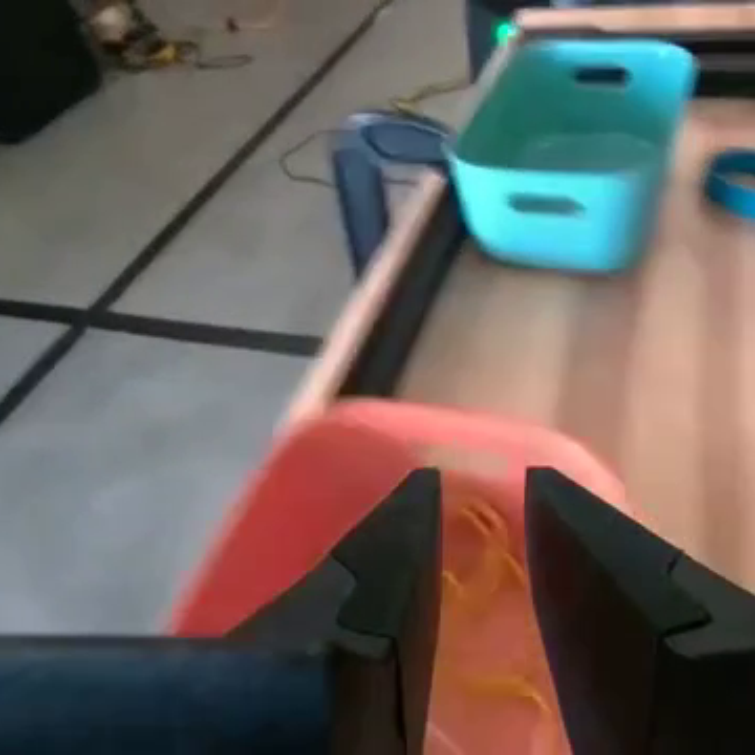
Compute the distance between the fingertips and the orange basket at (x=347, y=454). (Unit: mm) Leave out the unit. 110
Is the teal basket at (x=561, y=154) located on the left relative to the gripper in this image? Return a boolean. false
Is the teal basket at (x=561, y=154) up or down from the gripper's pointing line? up
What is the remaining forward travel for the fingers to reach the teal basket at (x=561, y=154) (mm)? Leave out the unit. 339
